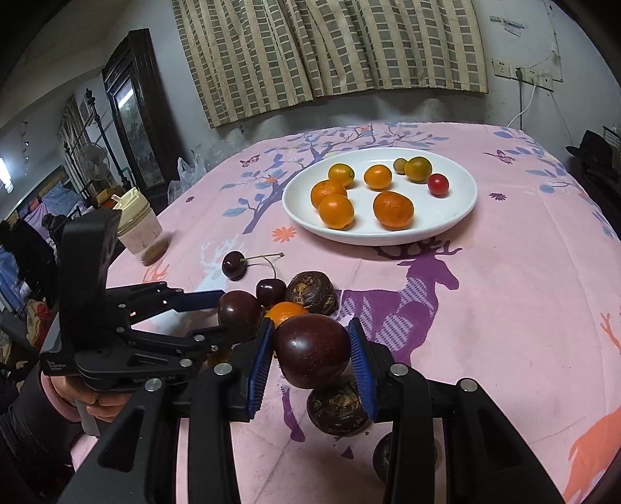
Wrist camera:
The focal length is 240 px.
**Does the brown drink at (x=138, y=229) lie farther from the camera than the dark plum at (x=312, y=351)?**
yes

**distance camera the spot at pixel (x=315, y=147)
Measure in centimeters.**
51.6 centimeters

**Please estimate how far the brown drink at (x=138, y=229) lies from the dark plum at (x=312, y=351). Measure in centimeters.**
35.1 centimeters

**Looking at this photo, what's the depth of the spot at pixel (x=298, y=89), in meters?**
0.782 meters

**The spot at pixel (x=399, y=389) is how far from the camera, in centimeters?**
7.0 centimeters

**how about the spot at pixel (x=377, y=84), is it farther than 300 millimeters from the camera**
yes

